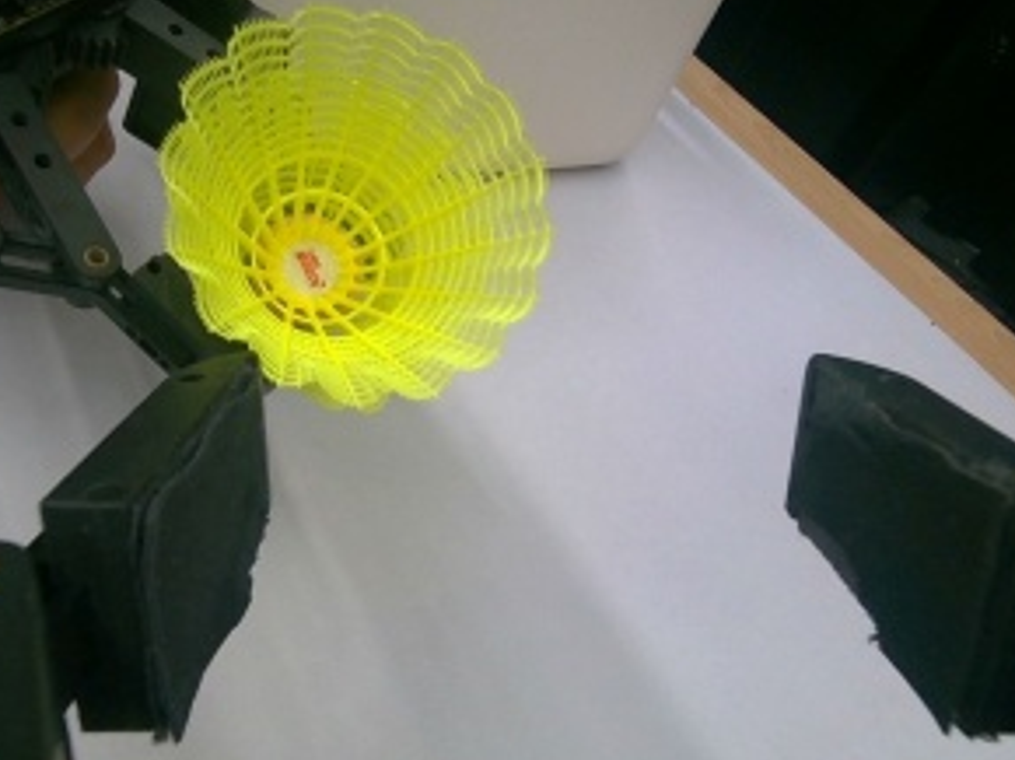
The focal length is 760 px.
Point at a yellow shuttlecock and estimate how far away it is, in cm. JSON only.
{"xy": [355, 176], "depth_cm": 16.5}
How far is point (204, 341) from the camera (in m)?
0.17
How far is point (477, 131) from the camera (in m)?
0.15
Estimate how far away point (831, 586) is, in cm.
26.7
